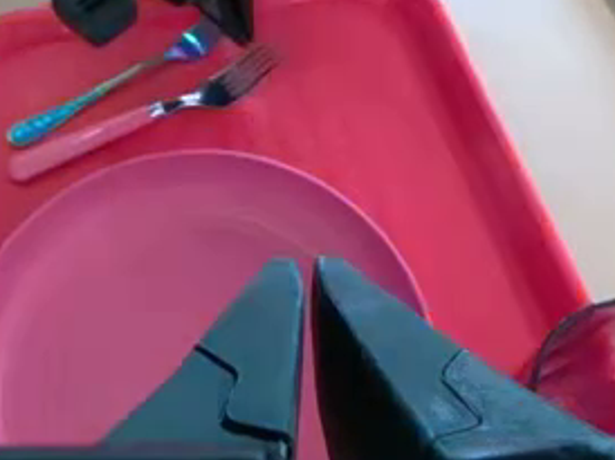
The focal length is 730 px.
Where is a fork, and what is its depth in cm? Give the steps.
Position in the image: (232, 84)
Endpoints: (12, 178), (276, 61)
Size in the image = sqrt((276 - 12)**2 + (178 - 61)**2) = 289 px
Real size ~ 19.6 cm
Depth = focal length * real size / size in the image = 730 * 19.6 / 289 = 49.5 cm
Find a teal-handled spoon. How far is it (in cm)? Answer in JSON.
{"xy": [196, 41], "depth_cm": 51.5}
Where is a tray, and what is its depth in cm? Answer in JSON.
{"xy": [371, 111], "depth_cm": 50.0}
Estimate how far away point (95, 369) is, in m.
0.401
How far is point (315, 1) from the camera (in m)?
0.547
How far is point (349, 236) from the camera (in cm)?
42.1
